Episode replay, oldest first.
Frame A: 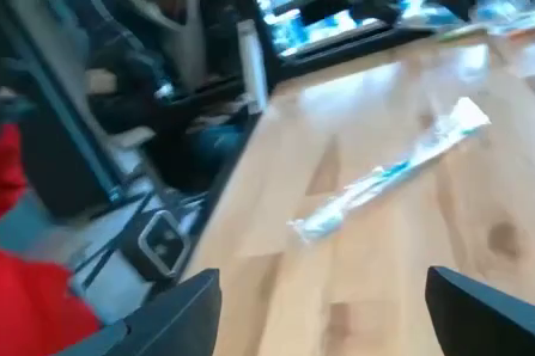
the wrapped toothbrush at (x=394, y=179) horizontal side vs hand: right
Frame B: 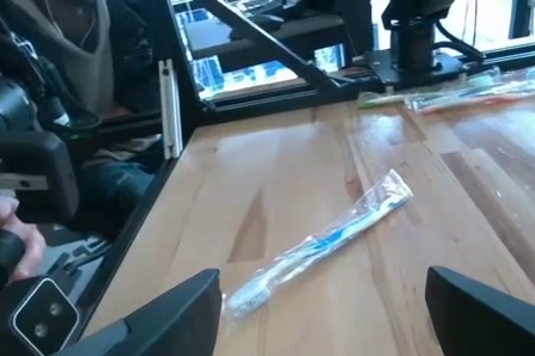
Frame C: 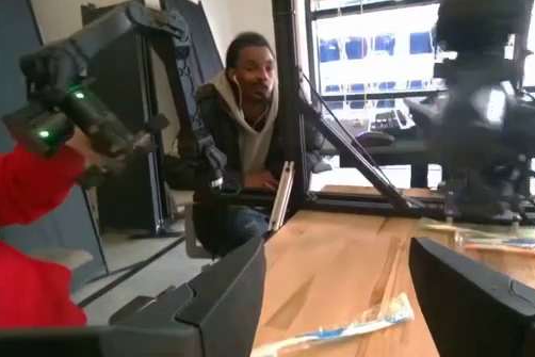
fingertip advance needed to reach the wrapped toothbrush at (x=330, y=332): 20.5 centimetres
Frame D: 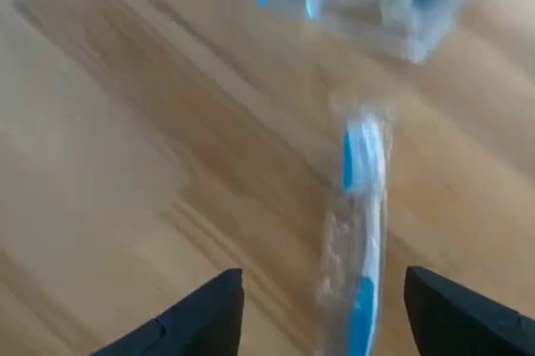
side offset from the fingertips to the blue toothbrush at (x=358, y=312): right by 1.6 centimetres
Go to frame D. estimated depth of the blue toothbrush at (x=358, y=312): 15.8 centimetres
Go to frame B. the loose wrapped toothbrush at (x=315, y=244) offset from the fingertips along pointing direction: 18.0 centimetres
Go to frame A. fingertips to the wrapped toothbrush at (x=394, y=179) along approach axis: 21.8 centimetres
